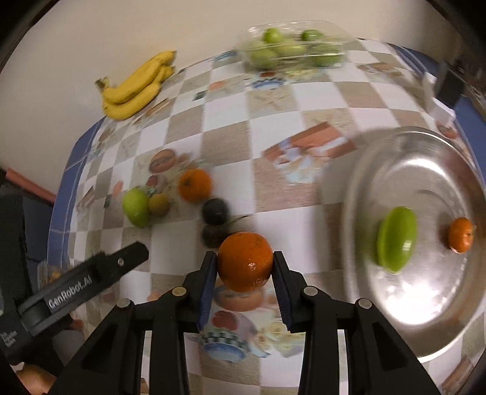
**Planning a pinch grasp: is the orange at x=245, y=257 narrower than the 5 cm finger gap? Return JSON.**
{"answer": true}

